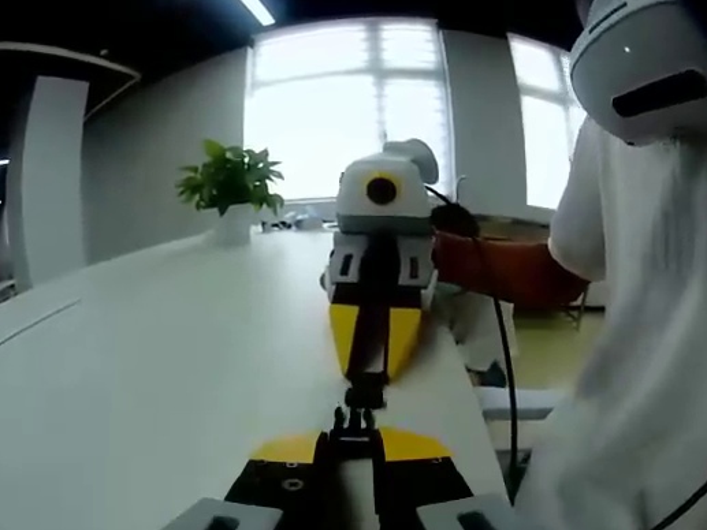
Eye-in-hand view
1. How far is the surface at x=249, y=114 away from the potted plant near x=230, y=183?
6.3 feet
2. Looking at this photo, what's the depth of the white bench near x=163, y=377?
0.5 feet
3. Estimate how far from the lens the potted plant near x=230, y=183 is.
2.7 feet
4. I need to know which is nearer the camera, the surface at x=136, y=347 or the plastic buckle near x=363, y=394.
the plastic buckle near x=363, y=394
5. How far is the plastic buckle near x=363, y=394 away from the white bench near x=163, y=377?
0.4 feet
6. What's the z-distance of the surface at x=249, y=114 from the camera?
7.4 feet
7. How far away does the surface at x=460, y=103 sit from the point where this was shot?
6.6 feet
